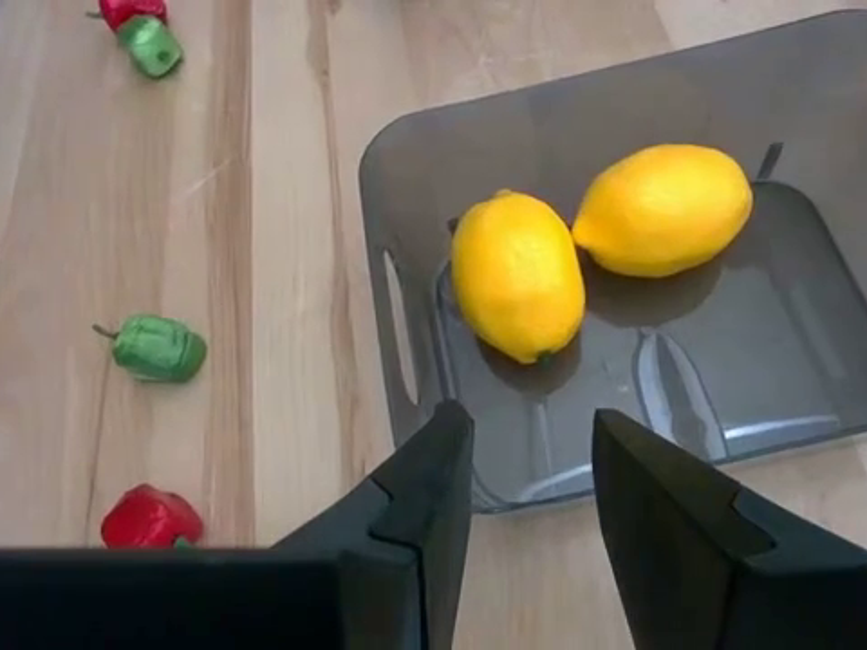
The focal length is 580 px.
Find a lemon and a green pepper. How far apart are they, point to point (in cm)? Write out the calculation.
Lemon: at (519, 286), depth ~ 20.9 cm
Green pepper: at (158, 351), depth ~ 25.2 cm
Gap across the image ~ 15.7 cm
Depth gap = 25.2 - 20.9 = 4.3 cm
Distance = sqrt(gap across the image**2 + depth gap**2) = sqrt(15.7**2 + 4.3**2) = 16.3 cm
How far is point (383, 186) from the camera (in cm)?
22.1
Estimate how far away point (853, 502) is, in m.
0.21
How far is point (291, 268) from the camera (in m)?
0.28
